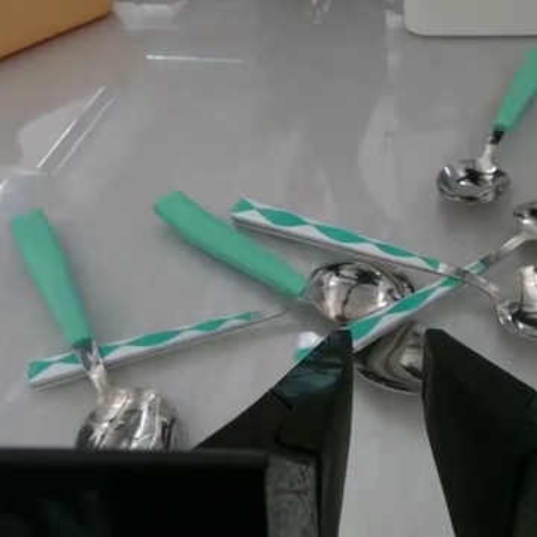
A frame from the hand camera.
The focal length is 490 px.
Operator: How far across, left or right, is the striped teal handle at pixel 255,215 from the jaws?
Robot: left: 5.5 cm
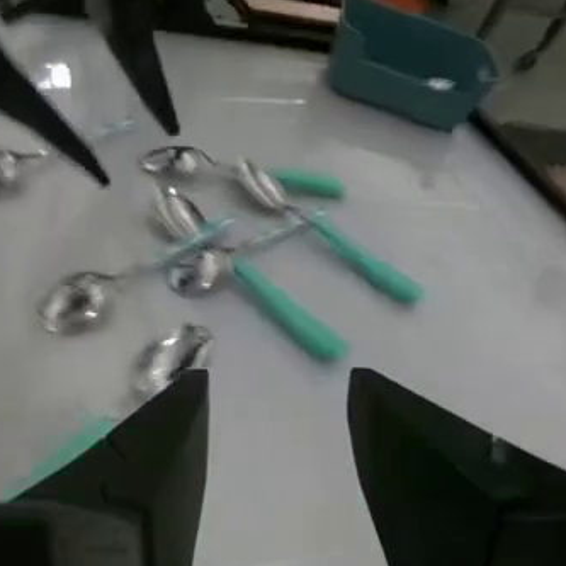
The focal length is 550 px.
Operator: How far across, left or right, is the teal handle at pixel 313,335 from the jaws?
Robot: right: 4.9 cm
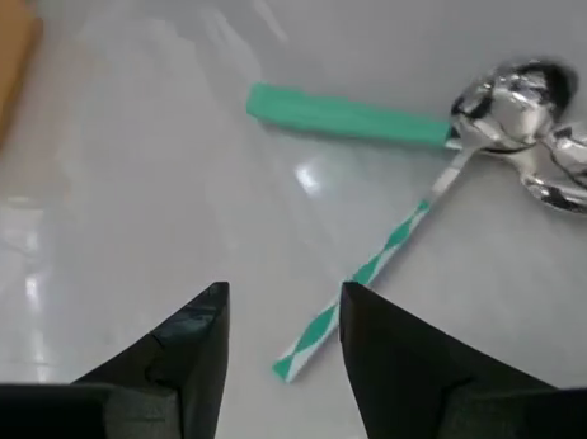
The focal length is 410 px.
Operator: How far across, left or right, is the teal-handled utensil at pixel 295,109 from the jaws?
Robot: right: 1.3 cm
